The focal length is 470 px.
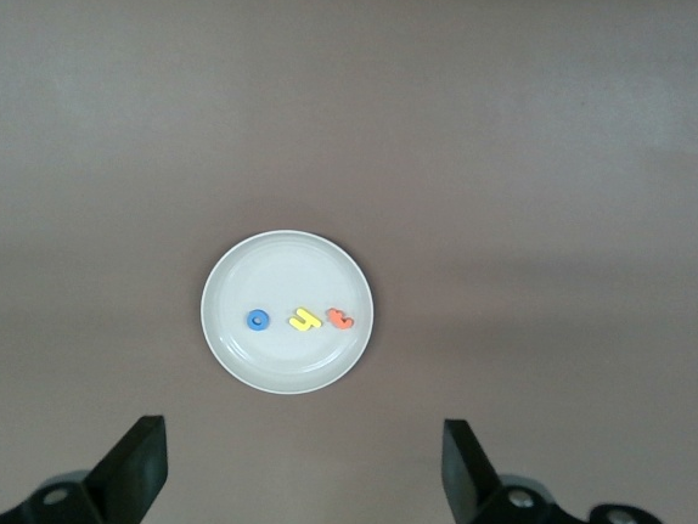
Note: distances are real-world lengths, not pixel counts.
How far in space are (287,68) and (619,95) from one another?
0.37 m

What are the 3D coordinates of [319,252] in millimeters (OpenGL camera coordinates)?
(-35, 11, -545)

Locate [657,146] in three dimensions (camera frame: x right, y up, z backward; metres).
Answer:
(0.353, 0.133, -0.541)

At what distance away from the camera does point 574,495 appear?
631 mm

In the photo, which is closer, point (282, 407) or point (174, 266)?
point (174, 266)

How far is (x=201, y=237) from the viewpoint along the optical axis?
545 mm

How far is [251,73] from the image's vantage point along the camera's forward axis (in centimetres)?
50.9

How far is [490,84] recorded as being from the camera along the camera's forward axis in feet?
1.71

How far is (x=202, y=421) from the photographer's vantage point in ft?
1.95

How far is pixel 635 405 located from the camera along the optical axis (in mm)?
607

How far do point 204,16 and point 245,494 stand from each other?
0.58 metres

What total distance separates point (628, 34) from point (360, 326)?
44.0cm

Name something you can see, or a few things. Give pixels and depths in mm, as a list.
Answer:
- beige plate (288, 310): 562 mm

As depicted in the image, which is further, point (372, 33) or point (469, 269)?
point (469, 269)

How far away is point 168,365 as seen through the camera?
577 millimetres

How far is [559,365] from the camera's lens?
593 mm

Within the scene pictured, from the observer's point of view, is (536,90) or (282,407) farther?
(282,407)

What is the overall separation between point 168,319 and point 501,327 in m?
0.41
